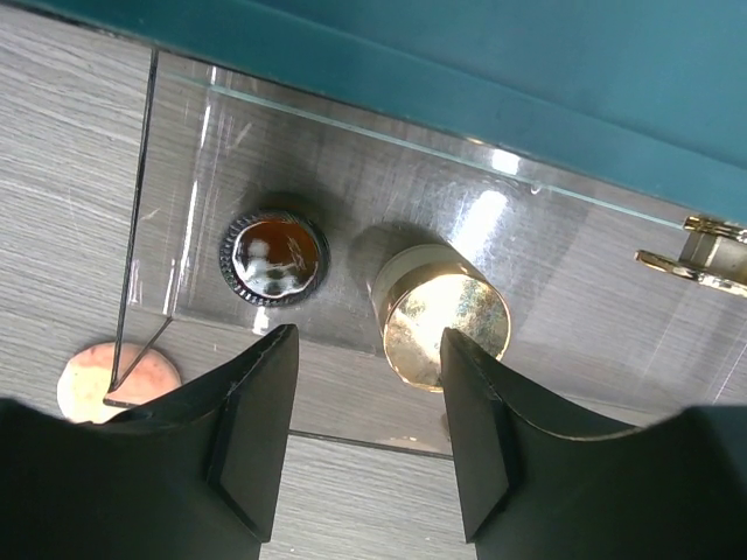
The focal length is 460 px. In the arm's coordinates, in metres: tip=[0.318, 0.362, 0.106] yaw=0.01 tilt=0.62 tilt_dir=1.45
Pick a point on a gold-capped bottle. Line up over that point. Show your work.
Gold-capped bottle: pixel (449, 315)
Where the gripper would land: (354, 269)
Offset right in the image ≈ 0.031 m
Offset up in the image ≈ 0.000 m
Image right, in the arm's axes = (cos(yaw), sin(yaw)) = (cos(0.01), sin(0.01)) = (1.000, 0.010)
Image up, in the arm's axes = (-sin(yaw), cos(yaw)) = (-0.010, 1.000)
Move = offset right × image right + offset up × image up = 0.031 × (1.000, 0.010) + 0.000 × (-0.010, 1.000) = (0.031, 0.000) m
Goal = tip + move = (0.318, 0.362) + (0.031, 0.000) = (0.349, 0.362) m
Length of the move = √(0.031² + 0.000²) = 0.031 m
Lined up to begin with (within 0.02 m)? 0.031 ≥ 0.02, so no
